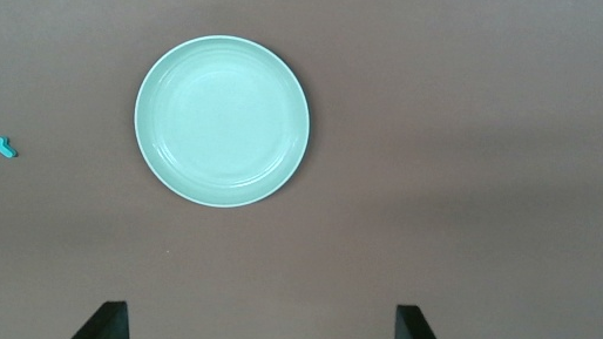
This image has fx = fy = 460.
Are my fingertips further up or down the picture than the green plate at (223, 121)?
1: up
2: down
2
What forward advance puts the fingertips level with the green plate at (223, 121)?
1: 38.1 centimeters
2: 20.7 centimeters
1
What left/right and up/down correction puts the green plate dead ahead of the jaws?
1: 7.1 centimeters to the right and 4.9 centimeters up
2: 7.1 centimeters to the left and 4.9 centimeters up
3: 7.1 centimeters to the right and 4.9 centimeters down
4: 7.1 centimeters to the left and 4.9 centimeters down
2
